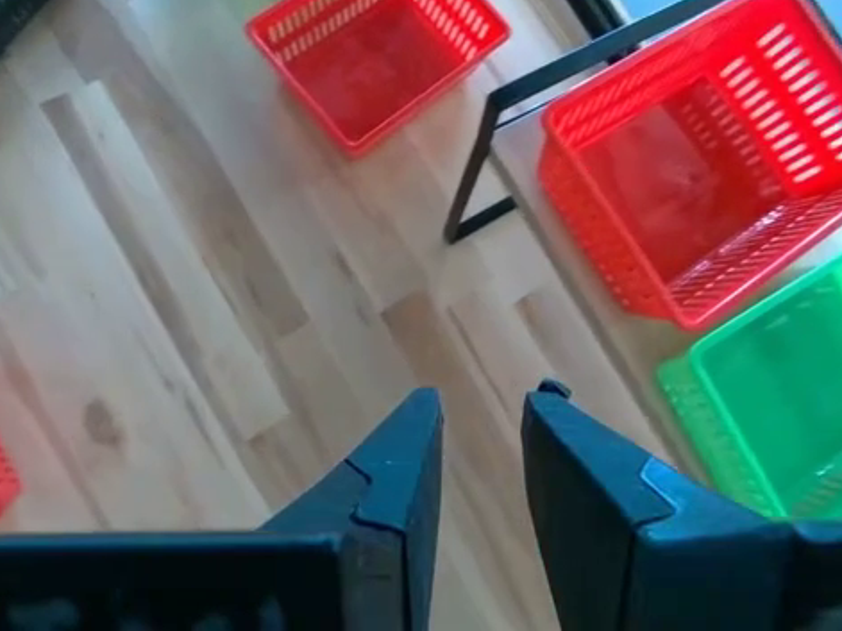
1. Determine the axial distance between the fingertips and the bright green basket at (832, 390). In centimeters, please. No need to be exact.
18
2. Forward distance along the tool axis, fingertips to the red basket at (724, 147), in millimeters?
239
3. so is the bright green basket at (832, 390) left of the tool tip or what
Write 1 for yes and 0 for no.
0
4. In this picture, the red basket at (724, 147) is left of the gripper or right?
right
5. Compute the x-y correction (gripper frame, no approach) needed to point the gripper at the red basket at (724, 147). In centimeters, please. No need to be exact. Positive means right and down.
[15, -3]
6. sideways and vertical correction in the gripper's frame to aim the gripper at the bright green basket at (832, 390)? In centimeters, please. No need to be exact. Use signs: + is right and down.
[21, 9]
